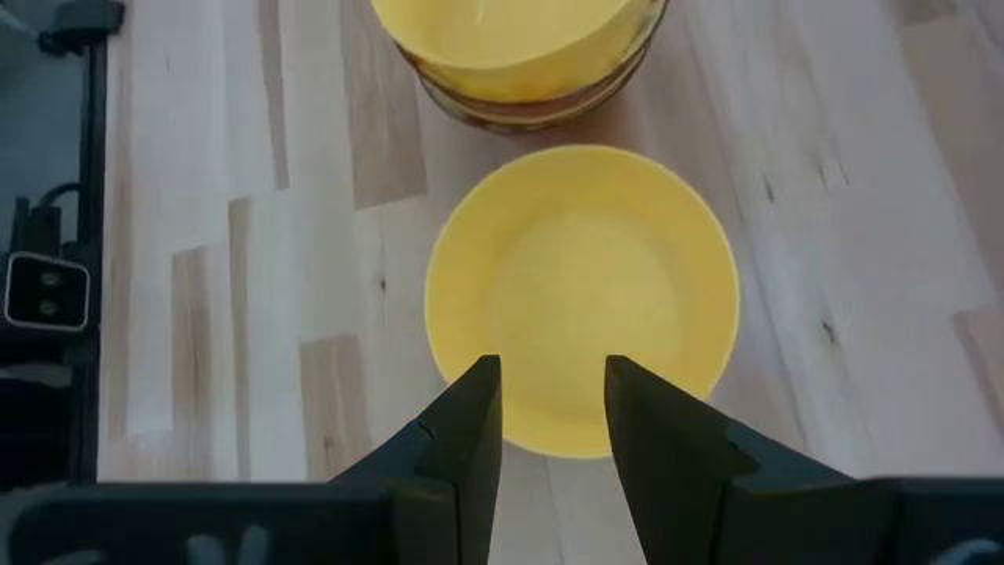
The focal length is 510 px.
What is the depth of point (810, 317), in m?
0.246
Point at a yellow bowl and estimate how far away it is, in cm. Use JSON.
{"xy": [584, 266], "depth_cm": 24.0}
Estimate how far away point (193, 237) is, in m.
0.327
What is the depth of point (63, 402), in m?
0.319
